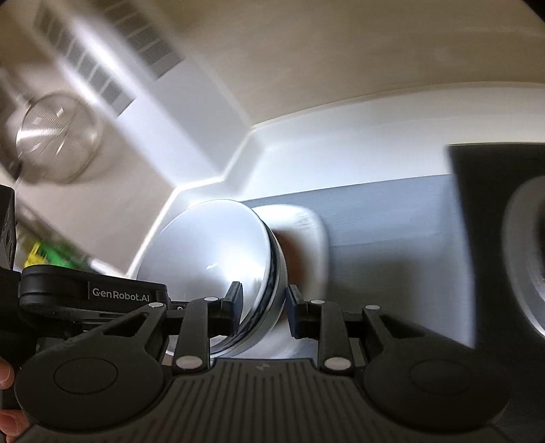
Let me know the depth of the surface at <284, 241>.
Answer:
30.5 cm
Estimate the camera's range to the surface at <383, 172>.
Answer:
31.3 cm
Is the surface at <363, 169> less than 20 cm out from the lens? Write 1 for yes and 0 for no.
Answer:
0
How much deeper does the surface at <416, 58> sit in the image than the surface at <447, 299>?
Answer:
7.8 cm
